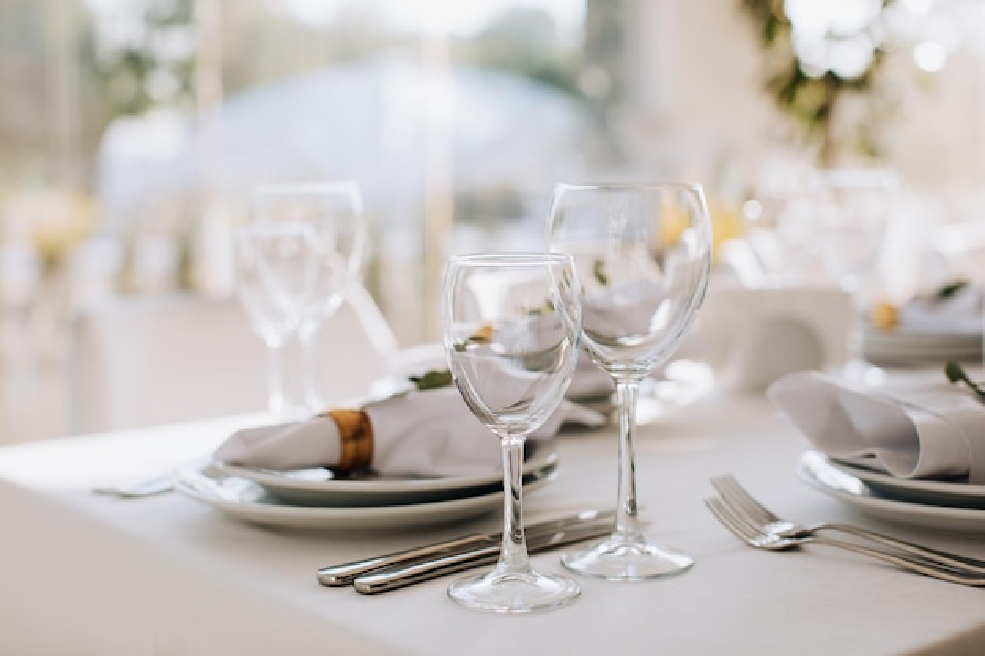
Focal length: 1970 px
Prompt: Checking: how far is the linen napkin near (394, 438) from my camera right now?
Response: 1406mm

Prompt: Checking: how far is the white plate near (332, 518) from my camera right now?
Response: 1288mm

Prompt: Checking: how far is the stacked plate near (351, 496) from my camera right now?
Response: 1331mm

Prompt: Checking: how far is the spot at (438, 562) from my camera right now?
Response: 1234mm

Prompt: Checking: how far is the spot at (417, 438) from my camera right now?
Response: 1407mm

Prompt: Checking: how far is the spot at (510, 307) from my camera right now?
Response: 1154mm

